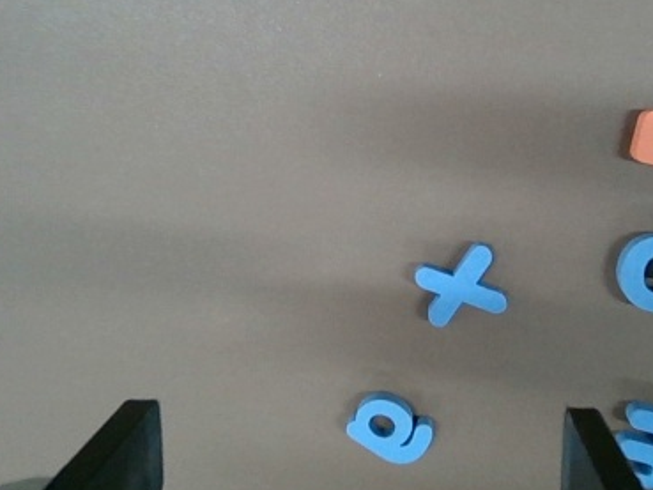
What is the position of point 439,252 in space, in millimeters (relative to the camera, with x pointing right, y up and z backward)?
(46, -3, -276)

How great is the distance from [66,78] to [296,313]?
0.13 meters

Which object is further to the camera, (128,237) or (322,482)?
(322,482)

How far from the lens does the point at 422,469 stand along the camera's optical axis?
30.3cm

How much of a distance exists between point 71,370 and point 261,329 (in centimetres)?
8.4

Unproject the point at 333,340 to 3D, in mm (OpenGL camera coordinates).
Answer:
(4, -39, -292)

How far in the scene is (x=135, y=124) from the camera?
277 millimetres

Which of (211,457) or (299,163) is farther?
(211,457)

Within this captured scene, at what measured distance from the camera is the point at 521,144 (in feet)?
0.85

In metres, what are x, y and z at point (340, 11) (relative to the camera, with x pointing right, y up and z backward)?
(0.005, 0.089, -0.255)

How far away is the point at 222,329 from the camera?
0.973 feet

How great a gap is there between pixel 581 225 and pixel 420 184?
6.7 centimetres

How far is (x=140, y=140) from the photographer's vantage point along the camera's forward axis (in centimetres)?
27.9

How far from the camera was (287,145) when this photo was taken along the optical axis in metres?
0.27

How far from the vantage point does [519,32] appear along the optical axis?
0.25m

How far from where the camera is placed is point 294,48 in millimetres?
261

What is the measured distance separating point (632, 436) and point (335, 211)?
0.516ft

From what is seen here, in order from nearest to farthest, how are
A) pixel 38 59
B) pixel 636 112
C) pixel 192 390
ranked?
1. pixel 636 112
2. pixel 38 59
3. pixel 192 390

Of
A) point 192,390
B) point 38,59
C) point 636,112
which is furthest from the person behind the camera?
point 192,390

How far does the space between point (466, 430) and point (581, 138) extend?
13.3 cm

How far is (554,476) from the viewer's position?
297 mm

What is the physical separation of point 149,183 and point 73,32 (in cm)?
6.5
